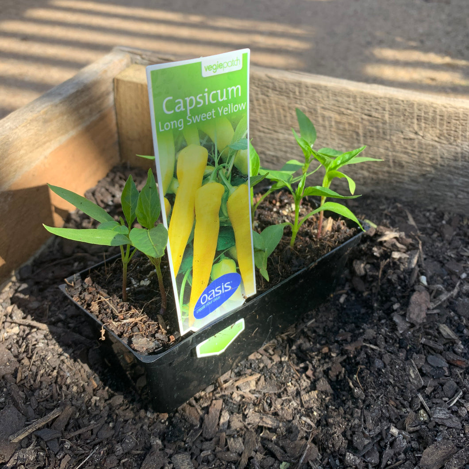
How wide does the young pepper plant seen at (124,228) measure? I'd say 0.062 m.
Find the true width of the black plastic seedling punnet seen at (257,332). I'd say 0.093 m.
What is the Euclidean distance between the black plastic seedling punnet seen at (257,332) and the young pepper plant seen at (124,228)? Roughly 0.107 m.
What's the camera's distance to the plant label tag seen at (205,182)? About 0.320 m.
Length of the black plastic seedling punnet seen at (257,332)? About 0.149 m, I think.
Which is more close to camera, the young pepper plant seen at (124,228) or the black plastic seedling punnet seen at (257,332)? The young pepper plant is the nearer one.
